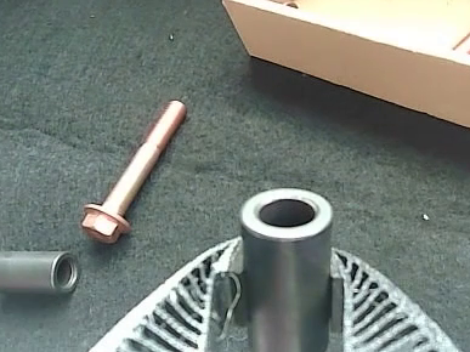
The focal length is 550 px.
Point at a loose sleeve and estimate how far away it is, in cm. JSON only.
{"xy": [32, 272], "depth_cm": 23.3}
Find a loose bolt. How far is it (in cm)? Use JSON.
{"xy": [137, 175], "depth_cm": 25.7}
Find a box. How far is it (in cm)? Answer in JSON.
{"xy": [388, 50], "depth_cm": 23.0}
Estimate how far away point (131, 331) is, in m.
0.10
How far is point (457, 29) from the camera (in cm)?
27.3
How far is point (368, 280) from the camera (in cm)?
11.5
